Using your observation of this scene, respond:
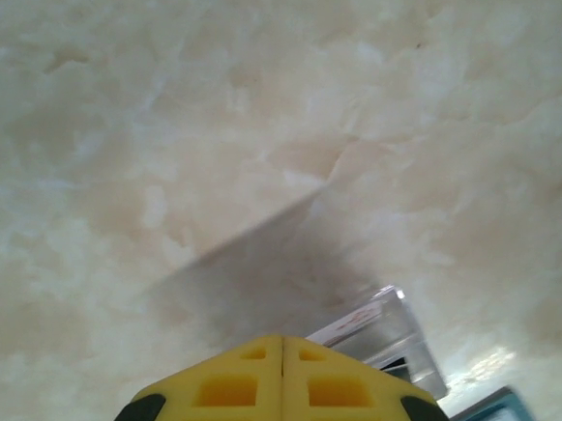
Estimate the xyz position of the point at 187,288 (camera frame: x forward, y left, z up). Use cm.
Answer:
(23.1, 5.7, -4.8)

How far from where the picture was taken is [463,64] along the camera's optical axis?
0.742 feet

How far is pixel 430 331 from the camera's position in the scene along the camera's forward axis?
0.23 metres

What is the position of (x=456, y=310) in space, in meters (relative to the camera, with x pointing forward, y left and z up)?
(0.227, -0.106, -0.060)

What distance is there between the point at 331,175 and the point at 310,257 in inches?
2.00

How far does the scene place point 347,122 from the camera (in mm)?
228

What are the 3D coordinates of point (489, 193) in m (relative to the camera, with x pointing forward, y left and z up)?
(0.226, -0.125, 0.010)

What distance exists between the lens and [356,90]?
0.23 m

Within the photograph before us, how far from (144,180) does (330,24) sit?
0.15 metres

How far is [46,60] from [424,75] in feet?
0.75

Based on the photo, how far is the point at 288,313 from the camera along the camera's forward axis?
230 millimetres

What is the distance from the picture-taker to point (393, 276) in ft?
0.75

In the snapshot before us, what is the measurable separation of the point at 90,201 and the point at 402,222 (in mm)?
190

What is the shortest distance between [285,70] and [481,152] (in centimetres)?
12.7

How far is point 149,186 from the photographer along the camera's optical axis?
23.1 cm

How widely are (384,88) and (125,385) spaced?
241 millimetres

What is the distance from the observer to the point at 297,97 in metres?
0.23

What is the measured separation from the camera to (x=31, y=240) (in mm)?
233
